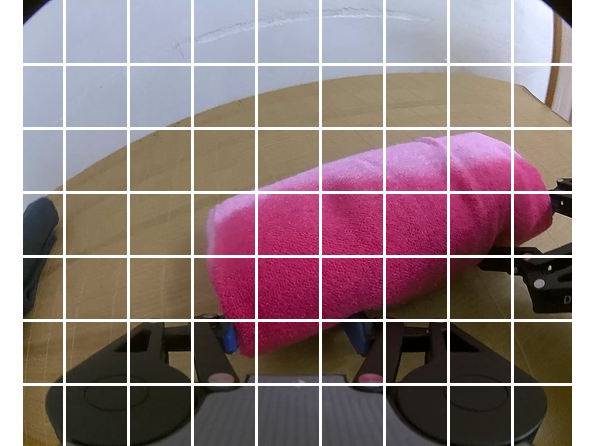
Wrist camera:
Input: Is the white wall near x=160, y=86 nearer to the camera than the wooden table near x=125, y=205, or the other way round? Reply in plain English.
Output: Going with the wooden table.
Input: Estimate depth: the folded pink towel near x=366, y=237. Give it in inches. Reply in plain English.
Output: That's 4.7in.
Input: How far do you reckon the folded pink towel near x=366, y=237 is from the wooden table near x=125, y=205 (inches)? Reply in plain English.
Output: Estimated: 13.5in.
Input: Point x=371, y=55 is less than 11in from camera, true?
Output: No.
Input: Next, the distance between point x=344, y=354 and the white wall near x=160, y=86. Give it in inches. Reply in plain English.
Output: roughly 22.1in
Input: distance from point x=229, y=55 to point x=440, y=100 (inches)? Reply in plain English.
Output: They're about 16.7in apart.
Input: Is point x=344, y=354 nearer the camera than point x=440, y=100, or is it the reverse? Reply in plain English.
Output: Looks like point x=344, y=354.
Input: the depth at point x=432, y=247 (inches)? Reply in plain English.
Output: The depth is 4.7in.
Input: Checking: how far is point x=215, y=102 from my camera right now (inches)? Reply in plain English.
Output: It's roughly 18.5in from the lens.
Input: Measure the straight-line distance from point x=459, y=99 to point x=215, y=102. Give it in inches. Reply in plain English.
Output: Close to 20.1in.
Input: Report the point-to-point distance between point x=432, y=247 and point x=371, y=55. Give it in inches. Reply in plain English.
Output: Roughly 22.2in.
